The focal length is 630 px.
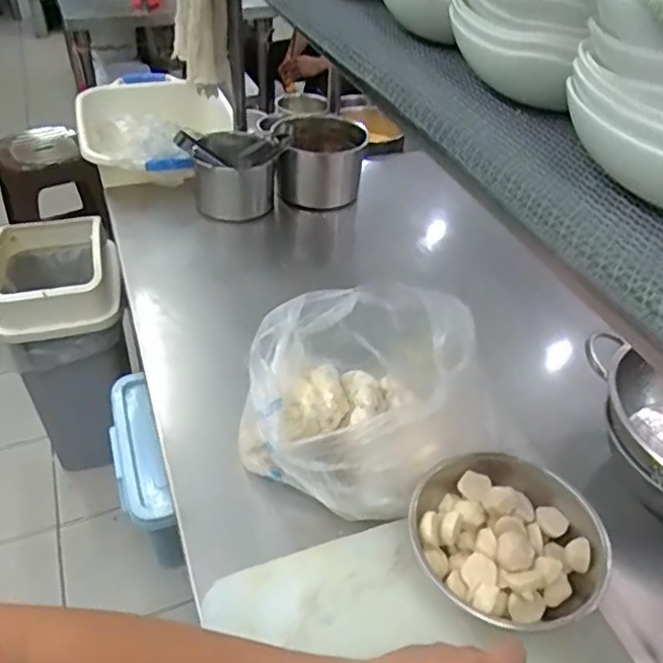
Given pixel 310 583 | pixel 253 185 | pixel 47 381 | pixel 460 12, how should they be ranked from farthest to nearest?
pixel 47 381, pixel 253 185, pixel 310 583, pixel 460 12

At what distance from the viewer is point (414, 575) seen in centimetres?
59.5

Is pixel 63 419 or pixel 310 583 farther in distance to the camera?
pixel 63 419

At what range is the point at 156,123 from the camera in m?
1.147

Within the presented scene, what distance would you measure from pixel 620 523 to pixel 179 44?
3.118 ft

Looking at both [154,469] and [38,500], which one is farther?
[38,500]

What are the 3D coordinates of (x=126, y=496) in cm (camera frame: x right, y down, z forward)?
(-41.5, 33.3, 127.1)

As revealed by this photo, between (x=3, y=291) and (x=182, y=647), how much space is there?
1311 millimetres

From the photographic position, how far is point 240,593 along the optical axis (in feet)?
1.902

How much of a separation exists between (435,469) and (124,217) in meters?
0.877

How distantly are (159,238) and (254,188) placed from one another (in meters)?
0.208

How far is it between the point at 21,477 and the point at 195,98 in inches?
55.79

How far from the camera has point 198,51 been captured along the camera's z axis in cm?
103.0

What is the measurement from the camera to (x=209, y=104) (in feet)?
3.732

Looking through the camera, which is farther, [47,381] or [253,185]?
[47,381]

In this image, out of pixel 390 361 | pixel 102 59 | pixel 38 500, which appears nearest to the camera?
pixel 390 361

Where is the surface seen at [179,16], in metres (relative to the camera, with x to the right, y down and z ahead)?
(-0.244, -0.507, 1.015)

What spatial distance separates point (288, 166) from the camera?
3.745 ft

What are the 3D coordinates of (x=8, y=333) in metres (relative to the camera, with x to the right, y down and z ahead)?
(-0.744, 0.004, 1.451)

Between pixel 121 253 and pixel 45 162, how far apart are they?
1.460m

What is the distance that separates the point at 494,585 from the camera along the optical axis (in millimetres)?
533

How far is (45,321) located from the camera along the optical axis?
145.7 cm

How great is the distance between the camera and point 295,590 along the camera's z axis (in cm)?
58.3
